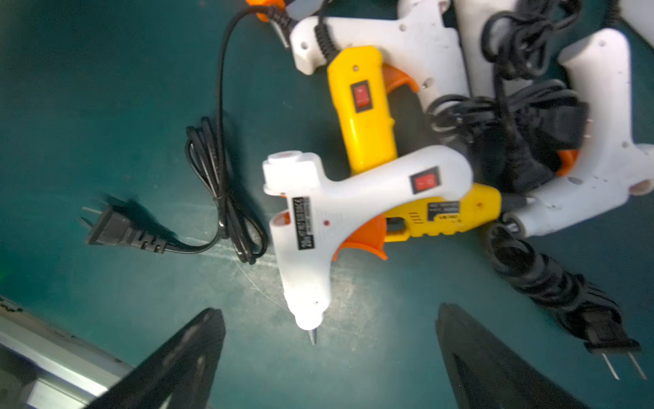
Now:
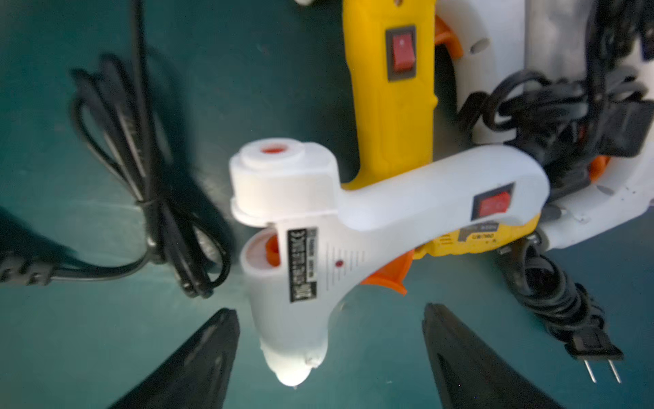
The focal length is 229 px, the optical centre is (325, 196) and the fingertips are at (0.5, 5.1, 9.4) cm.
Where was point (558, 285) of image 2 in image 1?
[533, 263]
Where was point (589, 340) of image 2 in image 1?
[603, 332]
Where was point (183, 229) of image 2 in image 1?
[239, 218]
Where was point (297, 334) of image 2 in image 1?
[305, 278]
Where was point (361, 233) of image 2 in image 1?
[337, 200]
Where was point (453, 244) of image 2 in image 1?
[424, 224]
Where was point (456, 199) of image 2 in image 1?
[397, 179]
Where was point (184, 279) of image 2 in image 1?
[239, 250]
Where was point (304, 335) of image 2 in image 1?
[311, 279]
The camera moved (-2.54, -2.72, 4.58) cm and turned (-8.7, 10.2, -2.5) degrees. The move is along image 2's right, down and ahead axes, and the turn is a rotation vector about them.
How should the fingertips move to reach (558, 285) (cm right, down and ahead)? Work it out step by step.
Same point in image 1: (533, 263)
Lens distortion: small
With the camera's turn undone = (533, 263) rotated by (8.7, -10.2, 2.5) degrees = (462, 227)
Shift in x = 462 - 558 = -96 px
Pixels from centre = 462 - 325 = 137 px
Depth = (focal length * move right - pixels from centre * move ahead) / shift = (229 * (-2.54) - 137 * 4.58) / (-96) = (-581.66 - 627.46) / (-96) = -1209.12 / (-96) = 12.6 cm
Right of the camera ≈ 12.8 cm
Down from the camera ≈ 4.6 cm
From the fingertips = (right, down, depth) - fingertips = (12.8, 4.6, 12.6) - (0.5, 5.1, 9.4) = (12.3, -0.5, 3.2) cm
Between the fingers? no
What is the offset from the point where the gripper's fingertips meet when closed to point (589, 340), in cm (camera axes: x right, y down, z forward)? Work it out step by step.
Same point in image 1: (603, 332)
Lens distortion: small
With the camera's turn undone = (603, 332) rotated by (8.7, -10.2, 2.5) degrees = (502, 280)
Shift in x = 502 - 589 = -87 px
Pixels from centre = 502 - 325 = 177 px
Depth = (focal length * move right - pixels from centre * move ahead) / shift = (229 * (-2.54) - 177 * 4.58) / (-87) = (-581.66 - 810.66) / (-87) = -1392.32 / (-87) = 16.0 cm
Right of the camera ≈ 18.4 cm
Down from the camera ≈ 9.4 cm
From the fingertips = (right, down, depth) - fingertips = (18.4, 9.4, 16.0) - (0.5, 5.1, 9.4) = (17.9, 4.3, 6.6) cm
Between the fingers? no
